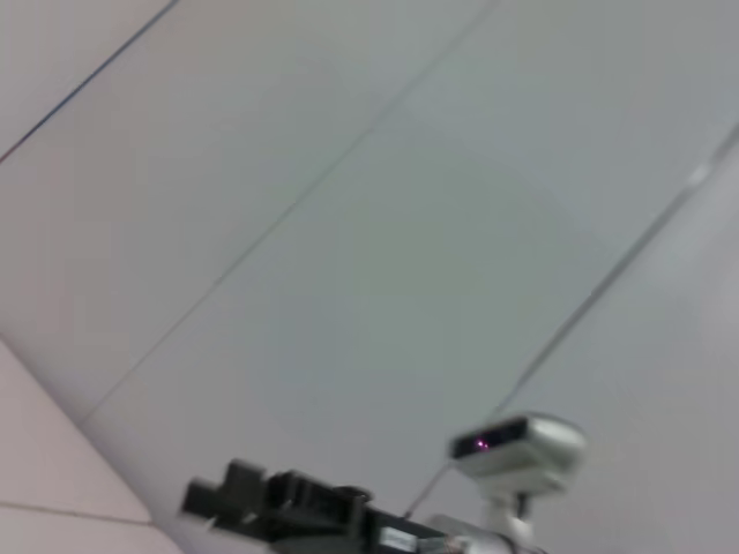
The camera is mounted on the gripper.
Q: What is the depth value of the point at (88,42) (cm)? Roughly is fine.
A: Roughly 96 cm.
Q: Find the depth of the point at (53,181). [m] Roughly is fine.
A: It's about 0.94 m away.
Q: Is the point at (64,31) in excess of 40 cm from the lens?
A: yes
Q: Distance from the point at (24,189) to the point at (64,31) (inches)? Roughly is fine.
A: Straight line: 8 in.
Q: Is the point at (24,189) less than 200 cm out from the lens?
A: yes
